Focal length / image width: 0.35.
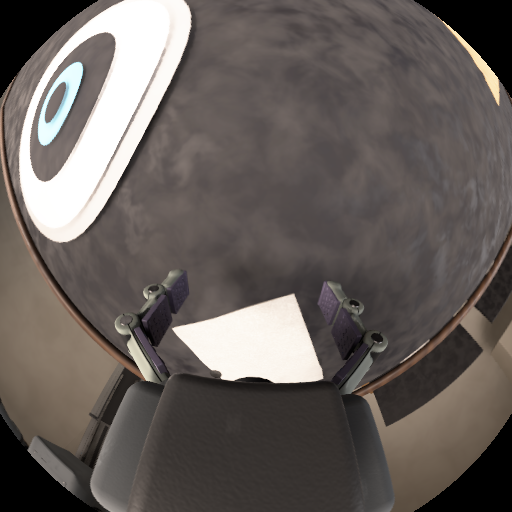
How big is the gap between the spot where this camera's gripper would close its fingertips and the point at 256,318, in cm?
7.9

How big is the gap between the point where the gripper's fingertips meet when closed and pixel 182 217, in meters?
0.095

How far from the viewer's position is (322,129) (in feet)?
0.409

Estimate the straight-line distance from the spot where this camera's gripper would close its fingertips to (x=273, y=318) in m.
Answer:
0.081

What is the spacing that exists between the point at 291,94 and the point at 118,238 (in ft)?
0.769

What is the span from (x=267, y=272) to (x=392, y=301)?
0.181 m

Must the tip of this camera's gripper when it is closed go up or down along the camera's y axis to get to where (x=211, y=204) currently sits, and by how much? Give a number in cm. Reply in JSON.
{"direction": "up", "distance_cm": 7.1}

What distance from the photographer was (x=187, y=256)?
6.89 inches

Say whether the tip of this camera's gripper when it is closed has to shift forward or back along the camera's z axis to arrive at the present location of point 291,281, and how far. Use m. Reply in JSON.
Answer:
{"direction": "forward", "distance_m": 0.045}

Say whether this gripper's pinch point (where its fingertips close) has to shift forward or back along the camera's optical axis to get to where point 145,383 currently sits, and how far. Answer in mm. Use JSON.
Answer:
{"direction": "back", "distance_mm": 100}

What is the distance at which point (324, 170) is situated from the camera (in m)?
0.140

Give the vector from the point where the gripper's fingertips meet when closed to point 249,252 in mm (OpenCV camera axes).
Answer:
(-5, -28, 34)

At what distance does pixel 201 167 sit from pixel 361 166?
0.482 feet

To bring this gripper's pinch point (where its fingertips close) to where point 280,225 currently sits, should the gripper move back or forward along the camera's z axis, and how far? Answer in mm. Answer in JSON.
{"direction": "forward", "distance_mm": 23}

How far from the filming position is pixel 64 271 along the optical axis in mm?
195

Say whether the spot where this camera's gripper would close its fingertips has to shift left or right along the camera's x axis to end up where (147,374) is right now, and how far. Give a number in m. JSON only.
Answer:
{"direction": "left", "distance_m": 0.045}

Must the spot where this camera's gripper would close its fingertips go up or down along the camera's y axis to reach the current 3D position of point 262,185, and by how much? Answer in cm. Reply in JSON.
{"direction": "up", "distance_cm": 8.5}

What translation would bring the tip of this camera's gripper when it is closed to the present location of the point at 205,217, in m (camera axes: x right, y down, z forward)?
(-0.045, -0.060, 0.022)

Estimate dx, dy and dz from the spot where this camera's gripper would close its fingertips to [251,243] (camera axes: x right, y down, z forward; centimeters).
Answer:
(-0.3, -3.6, 3.0)

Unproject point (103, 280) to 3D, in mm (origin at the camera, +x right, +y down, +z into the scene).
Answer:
(-219, 35, 194)
